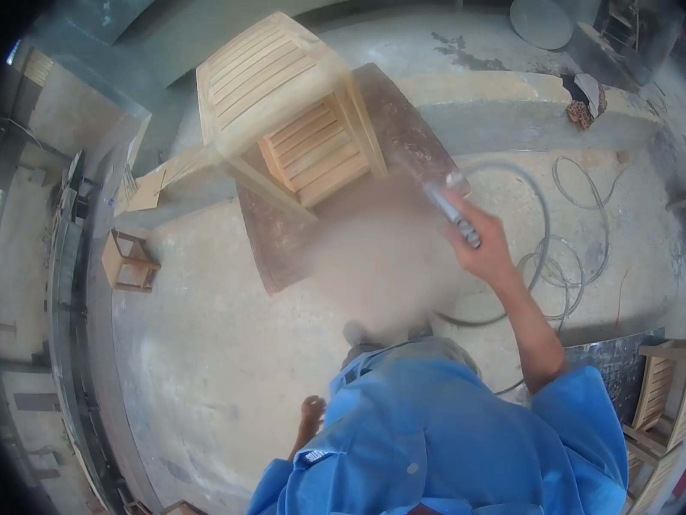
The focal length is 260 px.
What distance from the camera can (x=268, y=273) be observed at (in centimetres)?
85.3

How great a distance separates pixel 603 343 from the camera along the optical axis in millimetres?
717

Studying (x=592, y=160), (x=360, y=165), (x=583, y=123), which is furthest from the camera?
(x=592, y=160)

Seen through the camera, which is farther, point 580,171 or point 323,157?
point 580,171

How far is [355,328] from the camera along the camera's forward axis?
4.501ft

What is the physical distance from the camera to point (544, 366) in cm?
26.2

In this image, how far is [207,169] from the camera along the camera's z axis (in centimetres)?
139.8

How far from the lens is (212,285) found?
1.760 m

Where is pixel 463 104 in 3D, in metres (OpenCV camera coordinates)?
(0.538, -0.705, 0.965)

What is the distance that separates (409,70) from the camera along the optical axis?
160.8 centimetres

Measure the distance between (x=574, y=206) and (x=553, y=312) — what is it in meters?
0.661

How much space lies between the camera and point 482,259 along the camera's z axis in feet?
0.995

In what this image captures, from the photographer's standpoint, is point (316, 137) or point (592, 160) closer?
point (316, 137)

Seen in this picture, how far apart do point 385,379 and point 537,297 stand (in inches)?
47.82

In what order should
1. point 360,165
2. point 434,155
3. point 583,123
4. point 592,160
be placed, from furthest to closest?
point 592,160 → point 583,123 → point 434,155 → point 360,165

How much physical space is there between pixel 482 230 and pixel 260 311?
4.967ft

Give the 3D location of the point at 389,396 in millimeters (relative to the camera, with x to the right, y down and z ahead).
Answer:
(63, 196, 332)

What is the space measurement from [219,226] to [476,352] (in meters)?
1.800

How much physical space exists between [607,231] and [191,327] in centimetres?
303.4

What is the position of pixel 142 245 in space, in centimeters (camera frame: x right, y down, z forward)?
(-206.3, -12.0, 211.4)

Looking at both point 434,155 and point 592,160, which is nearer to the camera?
point 434,155

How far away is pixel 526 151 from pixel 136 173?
3.298 meters

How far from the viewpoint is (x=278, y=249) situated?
0.854 m
